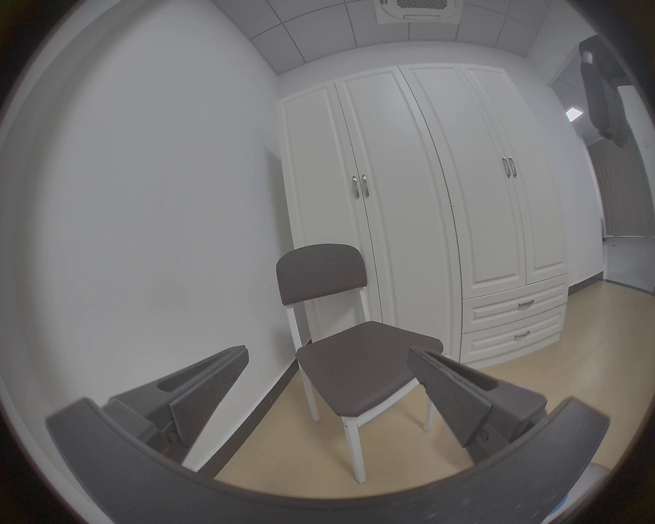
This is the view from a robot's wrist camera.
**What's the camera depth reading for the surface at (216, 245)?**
696 millimetres

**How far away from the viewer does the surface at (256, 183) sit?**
1028 millimetres

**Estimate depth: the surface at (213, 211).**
696 millimetres

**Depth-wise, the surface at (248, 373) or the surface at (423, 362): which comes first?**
the surface at (423, 362)

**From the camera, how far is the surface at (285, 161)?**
885 millimetres

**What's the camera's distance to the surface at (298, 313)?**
982 millimetres

